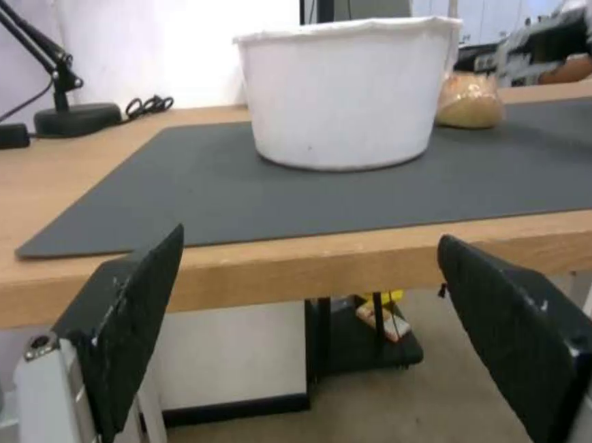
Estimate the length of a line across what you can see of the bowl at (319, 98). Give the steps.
Actual size ≈ 19.5 cm
Opposite edges: (247, 105), (442, 87)
Size in pixels = √((442 − 247)² + (105 − 87)²) = 196 px
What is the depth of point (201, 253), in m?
0.221
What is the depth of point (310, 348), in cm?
120.7
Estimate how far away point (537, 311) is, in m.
0.083
